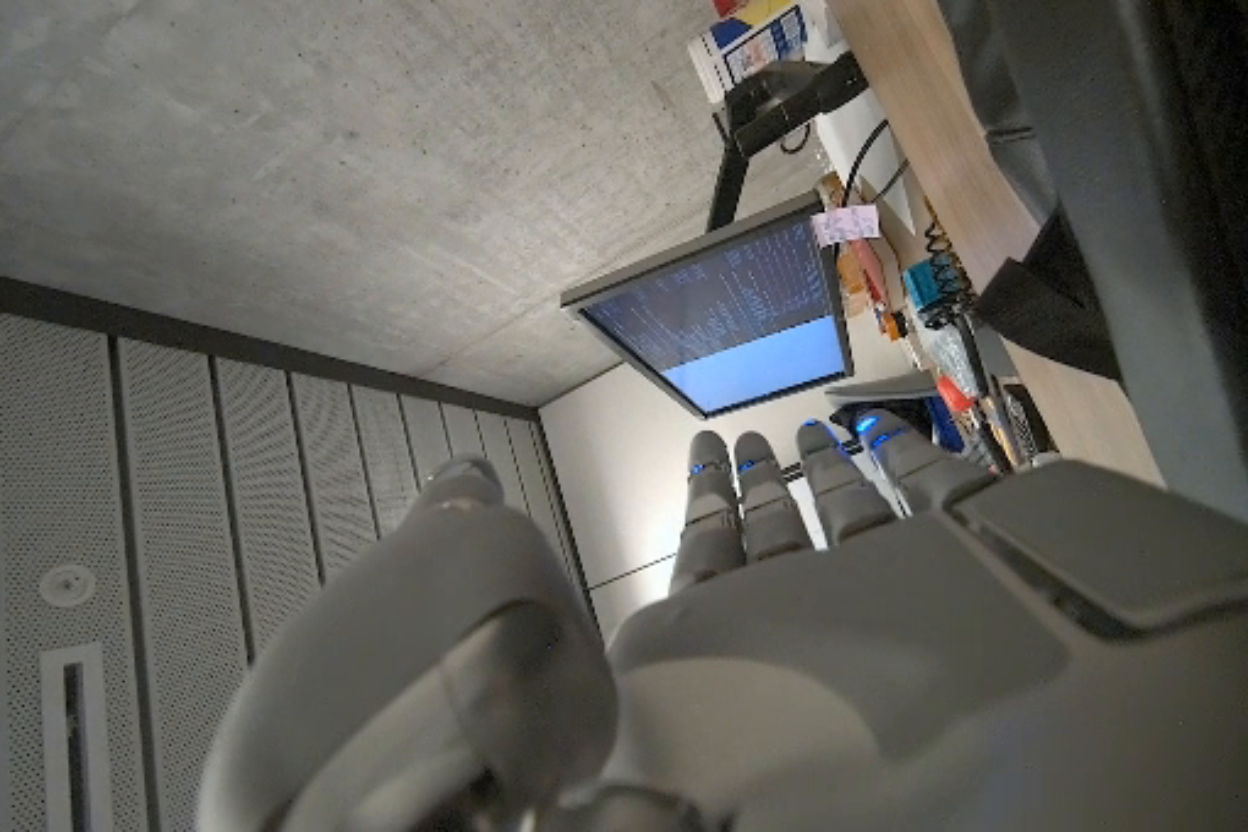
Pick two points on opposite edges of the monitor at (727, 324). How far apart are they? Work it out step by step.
Real size ≈ 35.5 cm
Endpoints: (629, 364), (835, 281)
Size in pixels = √((835 − 629)² + (364 − 281)²) = 222 px
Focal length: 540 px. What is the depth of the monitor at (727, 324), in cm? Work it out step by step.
Distance from the camera = focal length × real size ÷ size in pixels = 540 × 35.5 ÷ 222 = 86.4 cm
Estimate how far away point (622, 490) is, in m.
2.538
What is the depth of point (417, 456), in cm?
191.7
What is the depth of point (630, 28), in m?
1.103
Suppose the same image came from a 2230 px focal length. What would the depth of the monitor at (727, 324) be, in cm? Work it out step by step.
Distance from the camera = focal length × real size ÷ size in pixels = 2230 × 35.5 ÷ 222 = 356.6 cm
